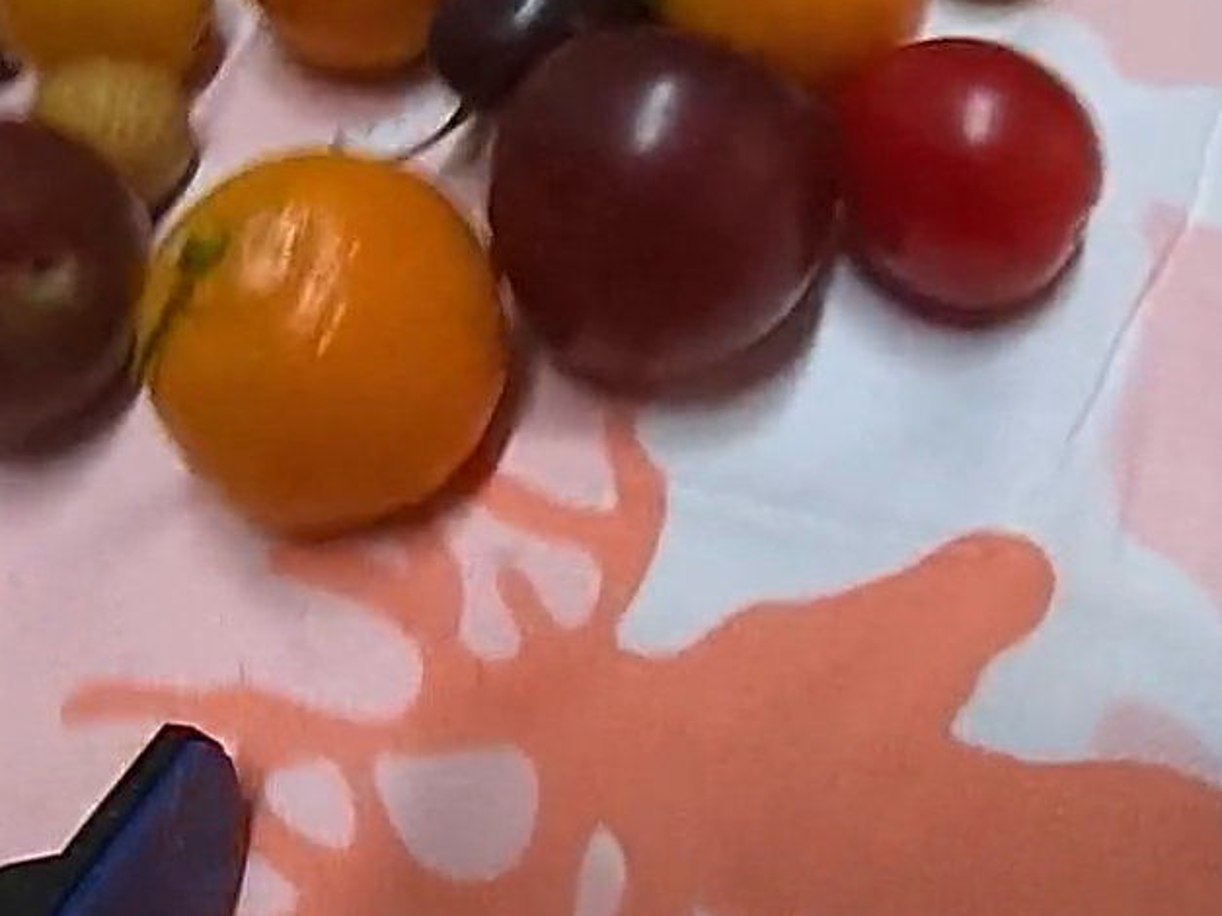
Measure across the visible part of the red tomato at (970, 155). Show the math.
True size: about 3.1 cm
Edge pixels: (957, 39), (989, 314)
Size in pixels = sqrt((989 - 957)^2 + (314 - 39)^2) = 277 px
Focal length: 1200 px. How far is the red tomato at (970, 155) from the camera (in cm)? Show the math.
Distance = focal length * true size / size in pixels = 1200 * 3.1 / 277 = 13.4 cm
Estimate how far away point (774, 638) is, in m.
0.121
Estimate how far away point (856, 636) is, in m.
0.120
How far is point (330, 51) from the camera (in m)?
0.162
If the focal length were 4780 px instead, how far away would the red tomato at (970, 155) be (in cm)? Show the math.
Distance = focal length * true size / size in pixels = 4780 * 3.1 / 277 = 53.5 cm
